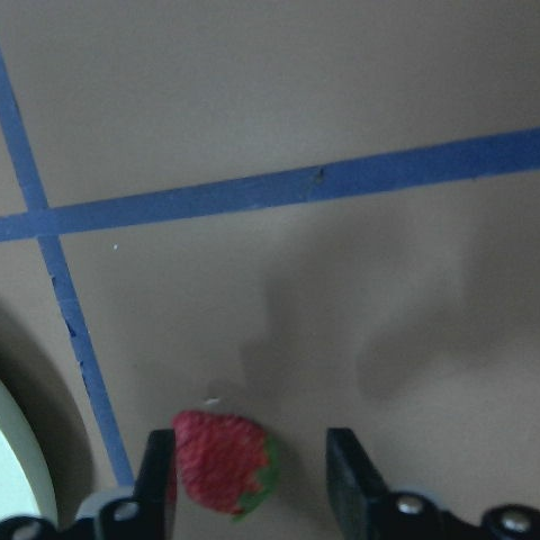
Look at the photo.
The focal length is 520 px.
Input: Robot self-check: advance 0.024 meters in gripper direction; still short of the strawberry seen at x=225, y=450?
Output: no
